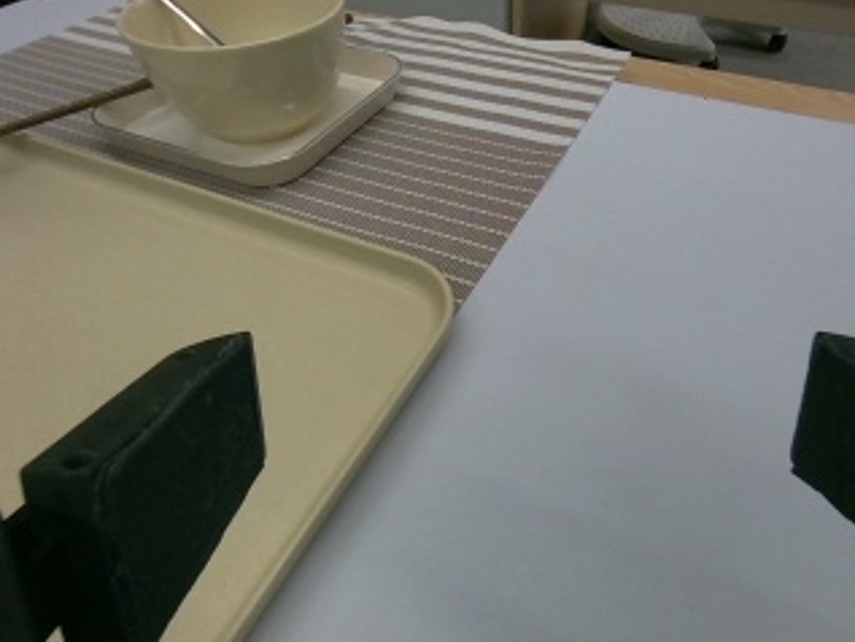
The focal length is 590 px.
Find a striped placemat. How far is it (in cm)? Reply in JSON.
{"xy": [424, 187], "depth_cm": 31.3}
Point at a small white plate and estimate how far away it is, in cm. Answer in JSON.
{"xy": [146, 128], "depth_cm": 35.9}
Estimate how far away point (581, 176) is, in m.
0.318
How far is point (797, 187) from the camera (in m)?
0.307
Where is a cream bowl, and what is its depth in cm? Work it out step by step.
Location: (249, 87)
Edge pixels: (144, 68), (335, 68)
Size in pixels = 335 - 144 = 191 px
Actual size ≈ 9.6 cm
Depth = focal length * actual size / size in pixels = 590 * 9.6 / 191 = 29.7 cm
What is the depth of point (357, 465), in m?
0.190
